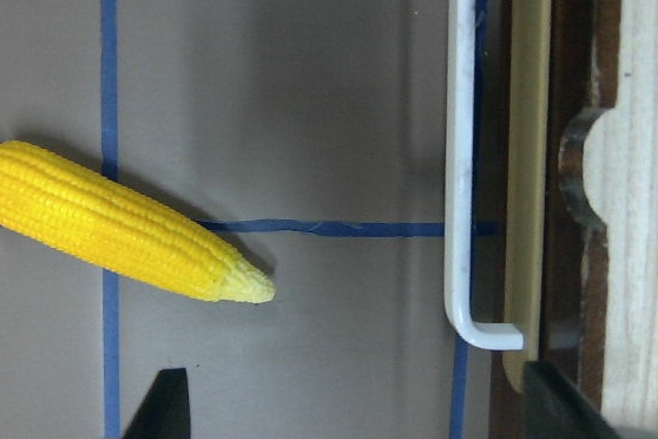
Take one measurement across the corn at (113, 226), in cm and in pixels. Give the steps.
True span ≈ 4.9 cm
Endpoints: (97, 265), (129, 189)
Span in pixels = √((129 − 97)² + (265 − 189)²) = 82 px
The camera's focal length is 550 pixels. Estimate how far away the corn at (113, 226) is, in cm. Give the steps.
Depth = focal length × true span / span in pixels = 550 × 4.9 / 82 = 32.9 cm
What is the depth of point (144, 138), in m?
0.363
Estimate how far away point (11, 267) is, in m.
0.366
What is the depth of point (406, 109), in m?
0.382
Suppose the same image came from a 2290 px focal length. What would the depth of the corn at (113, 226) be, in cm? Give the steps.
Depth = focal length × true span / span in pixels = 2290 × 4.9 / 82 = 136.8 cm
